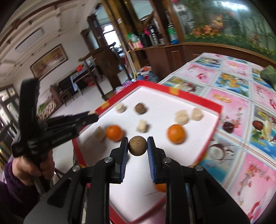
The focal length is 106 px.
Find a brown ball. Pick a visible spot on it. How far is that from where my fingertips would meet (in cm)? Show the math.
Where the fingertips would meet: at (137, 142), depth ≈ 12.9 cm
Brown ball: at (137, 145), depth ≈ 10.7 cm
Forward = object depth − fingertip depth = 10.7 − 12.9 = -2.2 cm
Right of the fingertips ≈ 0.0 cm
Down from the fingertips ≈ -0.3 cm
Distance = √(forward² + right² + down²) = √((-2.2)² + 0.0² + (-0.3)²) = 2.2 cm
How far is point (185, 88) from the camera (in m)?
0.269
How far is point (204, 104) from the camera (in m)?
0.180
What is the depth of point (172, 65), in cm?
128.4
